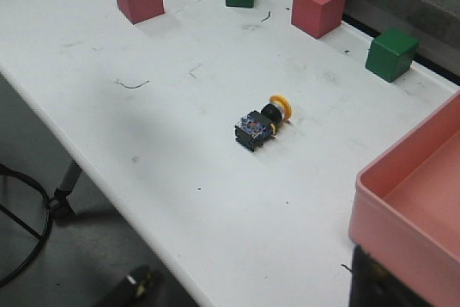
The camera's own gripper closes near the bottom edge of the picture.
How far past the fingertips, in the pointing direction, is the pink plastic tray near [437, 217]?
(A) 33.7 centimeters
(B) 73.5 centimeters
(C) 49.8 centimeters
(A)

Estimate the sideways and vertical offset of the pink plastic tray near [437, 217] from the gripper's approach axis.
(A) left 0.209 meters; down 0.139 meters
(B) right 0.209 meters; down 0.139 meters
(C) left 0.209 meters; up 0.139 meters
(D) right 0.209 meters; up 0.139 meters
(B)

